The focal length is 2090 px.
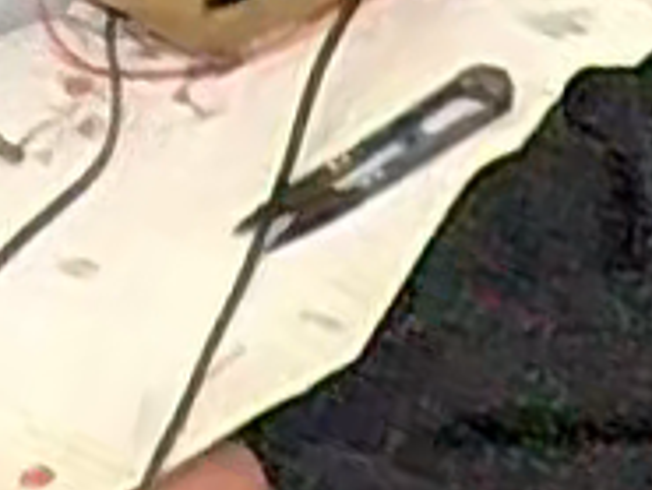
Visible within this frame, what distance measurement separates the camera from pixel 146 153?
2.259 ft

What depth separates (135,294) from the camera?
0.63m

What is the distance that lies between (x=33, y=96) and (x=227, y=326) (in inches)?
5.63

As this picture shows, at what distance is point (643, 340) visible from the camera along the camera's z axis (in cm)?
48.4

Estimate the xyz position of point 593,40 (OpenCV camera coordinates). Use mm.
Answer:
(95, -72, 737)

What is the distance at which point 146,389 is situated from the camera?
59.5 cm

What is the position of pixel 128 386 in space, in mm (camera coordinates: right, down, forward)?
(-56, 40, 596)

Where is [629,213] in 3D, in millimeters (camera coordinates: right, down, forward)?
(77, -8, 529)

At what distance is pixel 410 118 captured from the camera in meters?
0.69

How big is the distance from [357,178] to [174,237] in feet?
0.21

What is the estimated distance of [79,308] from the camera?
0.63 metres

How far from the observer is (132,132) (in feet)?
2.29

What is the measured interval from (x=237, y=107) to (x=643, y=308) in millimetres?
249

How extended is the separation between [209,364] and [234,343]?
0.01m

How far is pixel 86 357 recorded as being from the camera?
0.61m

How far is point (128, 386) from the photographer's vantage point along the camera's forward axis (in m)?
0.60

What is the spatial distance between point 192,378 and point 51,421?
1.62 inches
